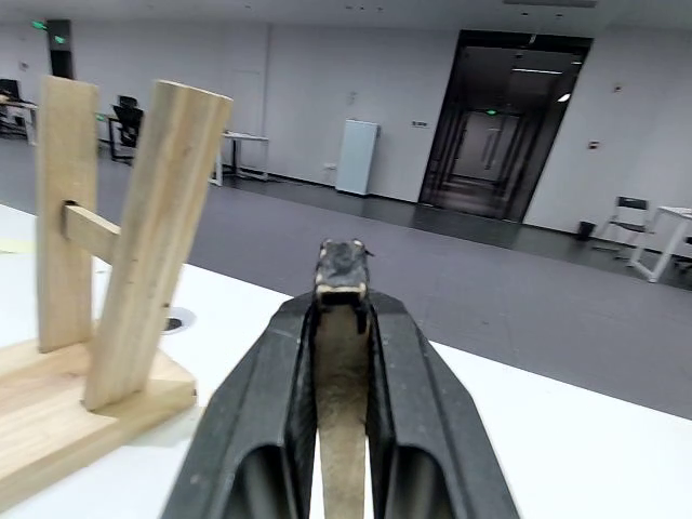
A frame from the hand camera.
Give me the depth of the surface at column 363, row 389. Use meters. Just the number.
0.085

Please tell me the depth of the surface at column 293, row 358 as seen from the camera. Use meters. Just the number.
0.067

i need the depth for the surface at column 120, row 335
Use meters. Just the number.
0.207

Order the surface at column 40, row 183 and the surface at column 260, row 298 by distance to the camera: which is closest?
surface at column 40, row 183

